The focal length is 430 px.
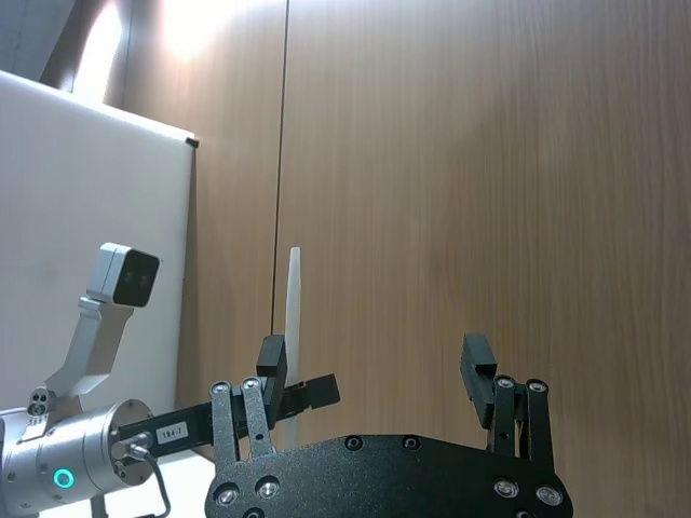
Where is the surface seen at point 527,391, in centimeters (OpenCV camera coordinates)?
(6.2, 4.6, 14.7)

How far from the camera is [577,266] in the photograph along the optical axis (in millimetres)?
368

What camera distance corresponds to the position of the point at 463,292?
446mm

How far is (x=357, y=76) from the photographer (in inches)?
23.48

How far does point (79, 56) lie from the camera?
225.3 cm

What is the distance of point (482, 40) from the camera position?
45.9 cm

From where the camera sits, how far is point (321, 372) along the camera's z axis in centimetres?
59.9

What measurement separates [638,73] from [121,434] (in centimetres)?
47.8

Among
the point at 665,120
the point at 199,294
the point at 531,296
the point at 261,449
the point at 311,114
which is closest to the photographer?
the point at 261,449

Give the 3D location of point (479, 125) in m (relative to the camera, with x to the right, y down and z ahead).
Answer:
(0.141, -0.142, 0.450)

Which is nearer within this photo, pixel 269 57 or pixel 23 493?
pixel 23 493

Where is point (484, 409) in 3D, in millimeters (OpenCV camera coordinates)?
(48, 53, 149)

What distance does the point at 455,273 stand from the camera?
45.6 centimetres

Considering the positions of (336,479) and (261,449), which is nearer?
(336,479)

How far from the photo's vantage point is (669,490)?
30.8 centimetres

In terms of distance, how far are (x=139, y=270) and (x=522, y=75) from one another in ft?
1.301

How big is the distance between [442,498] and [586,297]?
319 mm

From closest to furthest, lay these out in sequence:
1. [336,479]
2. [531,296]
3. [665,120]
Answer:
[336,479] → [665,120] → [531,296]

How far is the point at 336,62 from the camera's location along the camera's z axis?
633 mm

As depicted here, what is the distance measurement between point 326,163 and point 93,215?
50.0cm

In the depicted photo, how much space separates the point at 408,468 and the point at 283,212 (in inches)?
24.32

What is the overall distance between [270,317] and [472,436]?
1.248ft
